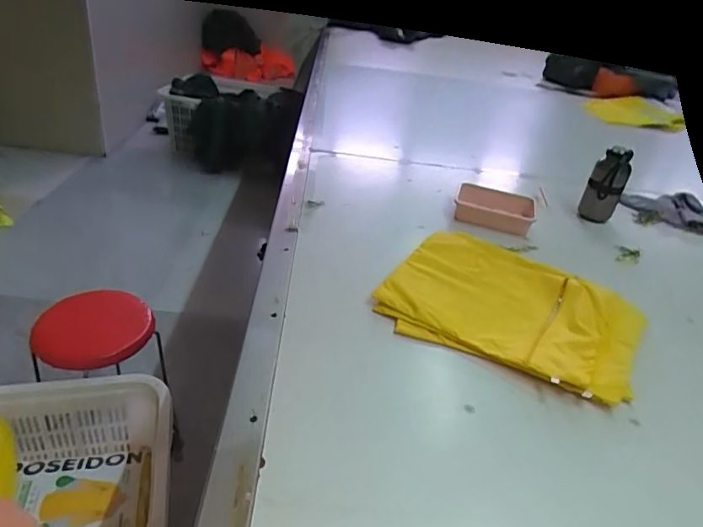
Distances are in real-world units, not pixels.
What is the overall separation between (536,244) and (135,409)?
0.956m

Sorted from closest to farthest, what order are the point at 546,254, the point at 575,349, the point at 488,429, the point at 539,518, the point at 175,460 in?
the point at 539,518
the point at 488,429
the point at 575,349
the point at 546,254
the point at 175,460

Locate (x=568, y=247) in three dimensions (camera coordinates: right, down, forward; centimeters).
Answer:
(46.7, -3.5, 107.8)

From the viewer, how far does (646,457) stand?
1.999ft

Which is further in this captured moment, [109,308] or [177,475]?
[177,475]

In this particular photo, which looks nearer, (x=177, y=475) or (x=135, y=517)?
(x=135, y=517)

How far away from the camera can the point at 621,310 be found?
81.7cm

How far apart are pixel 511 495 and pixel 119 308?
1.007 m

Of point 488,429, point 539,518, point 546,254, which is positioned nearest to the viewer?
point 539,518

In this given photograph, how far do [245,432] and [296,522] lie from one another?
0.117 meters

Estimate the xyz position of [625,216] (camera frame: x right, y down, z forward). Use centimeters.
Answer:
(67.4, -11.5, 123.1)

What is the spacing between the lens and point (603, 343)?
756 millimetres

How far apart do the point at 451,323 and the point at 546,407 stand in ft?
0.582

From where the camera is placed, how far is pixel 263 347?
686 mm

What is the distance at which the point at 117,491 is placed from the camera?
1.070 meters

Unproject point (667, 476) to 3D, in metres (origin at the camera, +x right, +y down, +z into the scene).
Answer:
(0.372, 0.251, 0.591)

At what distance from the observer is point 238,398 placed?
607mm

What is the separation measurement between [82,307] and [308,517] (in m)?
0.957

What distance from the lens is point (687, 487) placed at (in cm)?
58.4

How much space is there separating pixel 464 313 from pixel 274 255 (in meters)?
0.344

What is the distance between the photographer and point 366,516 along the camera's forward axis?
0.505 metres

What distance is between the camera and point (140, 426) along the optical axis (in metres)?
1.161

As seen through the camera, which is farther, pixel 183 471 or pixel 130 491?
pixel 183 471
